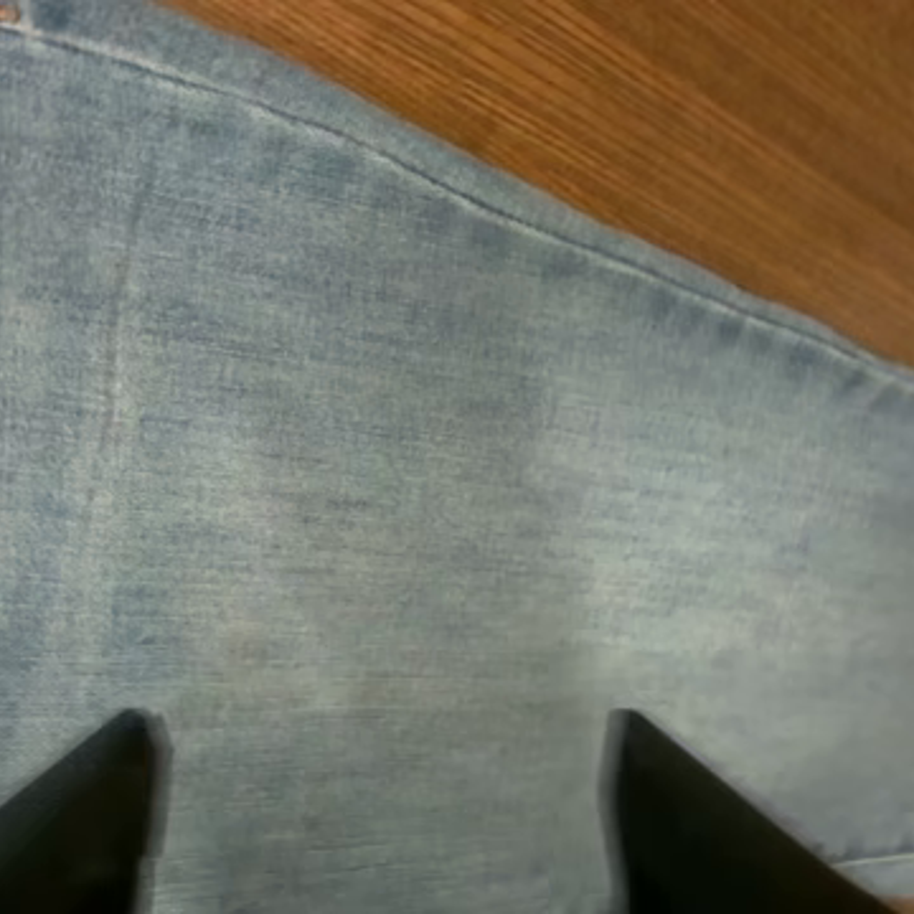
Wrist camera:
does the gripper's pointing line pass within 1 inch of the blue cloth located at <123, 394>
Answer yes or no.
No
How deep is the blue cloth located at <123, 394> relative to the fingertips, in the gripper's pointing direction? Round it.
4 inches
